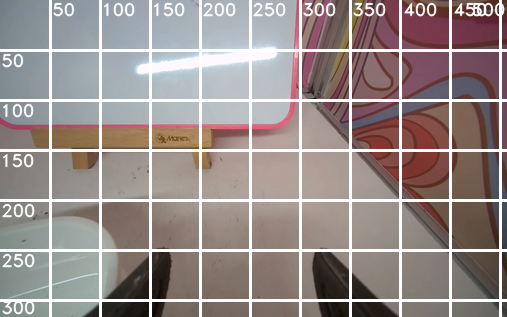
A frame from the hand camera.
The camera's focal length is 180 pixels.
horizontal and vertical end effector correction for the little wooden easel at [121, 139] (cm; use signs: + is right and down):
-13.7, -1.9
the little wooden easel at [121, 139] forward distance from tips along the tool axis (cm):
11.8
